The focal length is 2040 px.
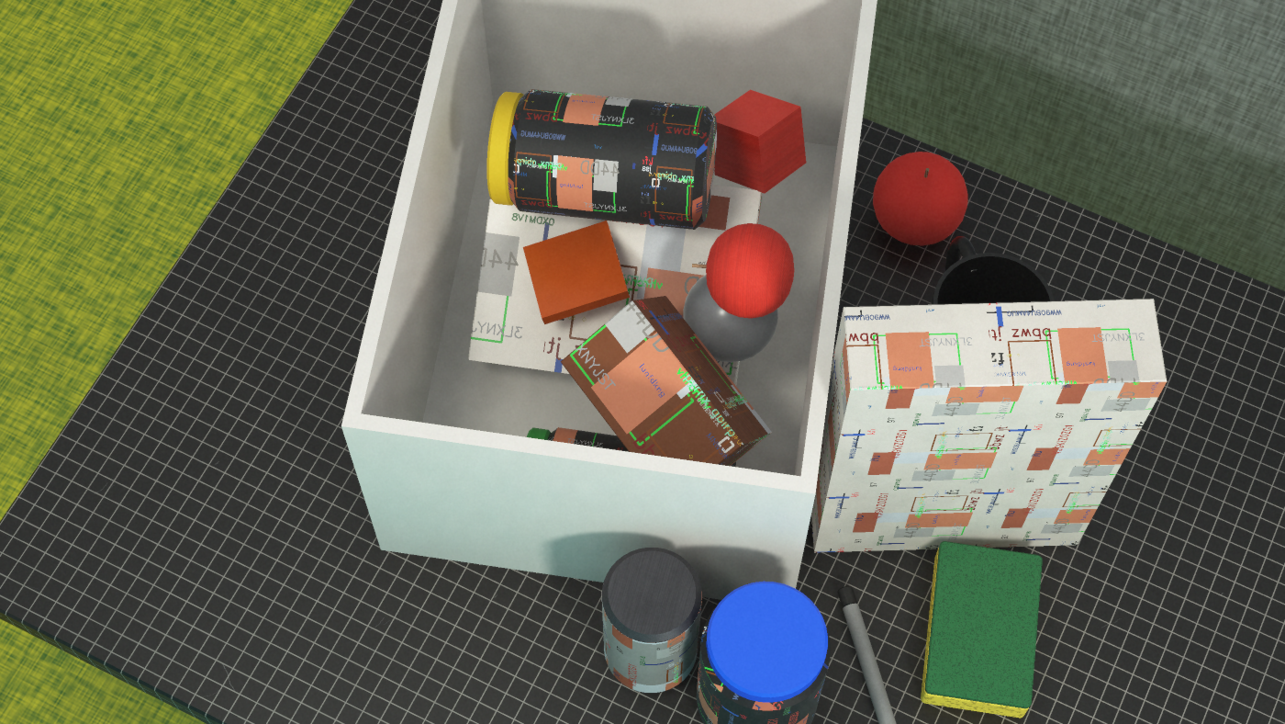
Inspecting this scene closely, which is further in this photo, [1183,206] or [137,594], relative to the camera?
[1183,206]

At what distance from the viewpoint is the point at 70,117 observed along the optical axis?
244.5 cm

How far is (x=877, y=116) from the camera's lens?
80.51 inches

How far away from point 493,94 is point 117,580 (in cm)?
48.3

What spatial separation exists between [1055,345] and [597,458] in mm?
289

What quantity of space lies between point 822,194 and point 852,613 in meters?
0.349

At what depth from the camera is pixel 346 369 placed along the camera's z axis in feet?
5.059

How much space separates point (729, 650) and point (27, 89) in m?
1.497

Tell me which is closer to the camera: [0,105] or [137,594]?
[137,594]

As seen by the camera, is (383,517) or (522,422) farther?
(522,422)

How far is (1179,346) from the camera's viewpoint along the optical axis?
61.12 inches

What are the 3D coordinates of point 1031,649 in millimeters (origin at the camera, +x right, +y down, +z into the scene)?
(270, 199, 1417)

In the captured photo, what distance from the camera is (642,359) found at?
134.9cm

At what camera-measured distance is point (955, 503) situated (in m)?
1.399

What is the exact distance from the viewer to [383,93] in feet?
5.414

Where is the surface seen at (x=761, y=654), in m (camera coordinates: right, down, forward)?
(0.076, 0.187, 1.304)

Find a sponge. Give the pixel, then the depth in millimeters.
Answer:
[982, 629], 1423 millimeters

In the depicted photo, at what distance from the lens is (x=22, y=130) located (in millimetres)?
2437
